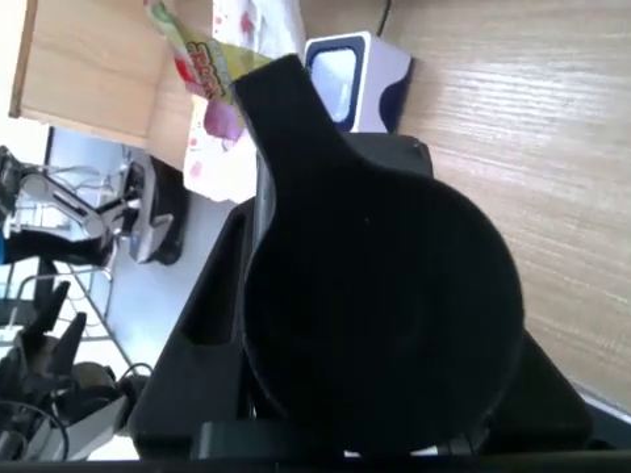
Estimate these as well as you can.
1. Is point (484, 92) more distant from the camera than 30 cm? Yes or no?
yes
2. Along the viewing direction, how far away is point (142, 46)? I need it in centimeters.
87.4
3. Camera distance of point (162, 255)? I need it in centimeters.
216.1
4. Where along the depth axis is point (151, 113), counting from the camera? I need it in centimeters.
93.0
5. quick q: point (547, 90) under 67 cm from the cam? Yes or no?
yes
